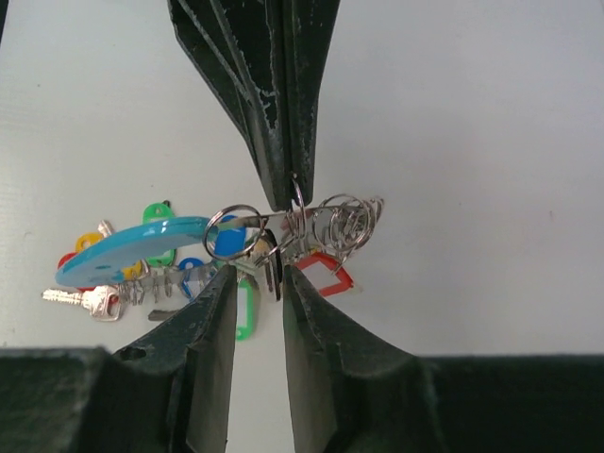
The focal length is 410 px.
How far does the hand have to reach forward to get level with the red tag at (320, 257)?

Moving straight along its axis, the tool tip reaches the level of the red tag at (320, 257) after 13 millimetres.

how much left or right till im lined up with the red tag at (320, 257)

The sideways correction needed to align the end effector with the red tag at (320, 257) is 25 millimetres to the right.

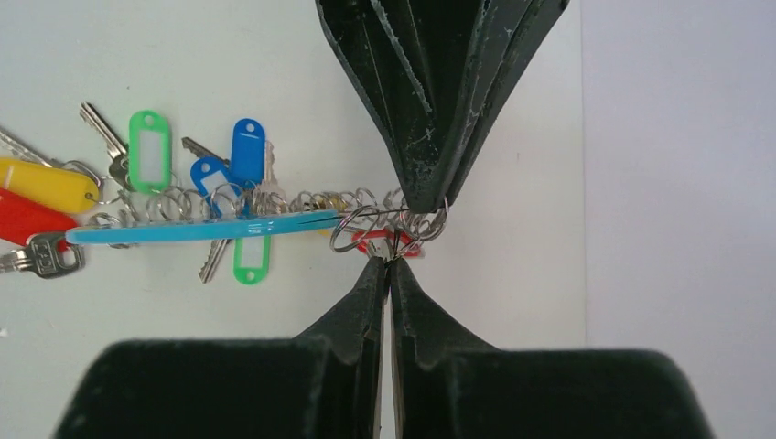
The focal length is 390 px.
How far does the hand have to reach forward to get level with the green tag at (149, 128)?

Moving straight along its axis, the tool tip reaches the level of the green tag at (149, 128) after 111 millimetres.

how much left or right till im lined up with the green tag at (149, 128)

The sideways correction needed to align the end effector with the green tag at (149, 128) is 143 millimetres to the left.

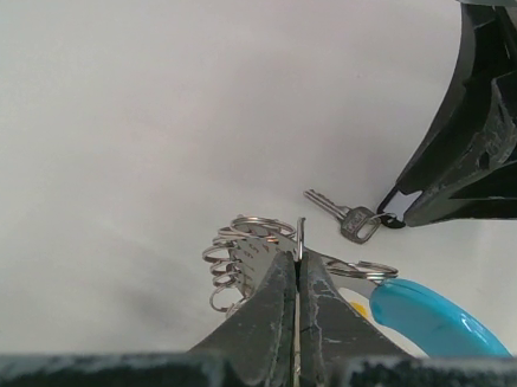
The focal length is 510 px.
How far does the hand have to reach forward to get level with the key at (359, 219)?

Moving straight along its axis, the tool tip reaches the level of the key at (359, 219) after 116 millimetres.

how much left or right till im lined up with the key at (359, 219)

The sideways correction needed to align the end effector with the key at (359, 219) is 36 millimetres to the right.

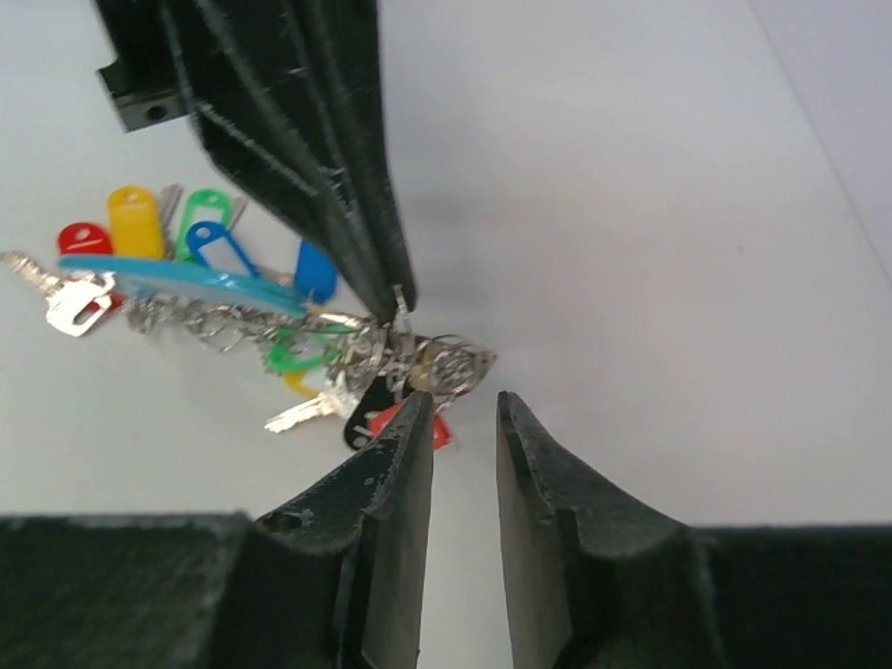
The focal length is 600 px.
How far does the hand have to reach forward to get level with the blue segment at (315, 275)?

Moving straight along its axis, the tool tip reaches the level of the blue segment at (315, 275) after 150 millimetres.

how much left or right till im lined up with the yellow tag at (134, 226)

The sideways correction needed to align the end effector with the yellow tag at (134, 226) is 165 millimetres to the left.

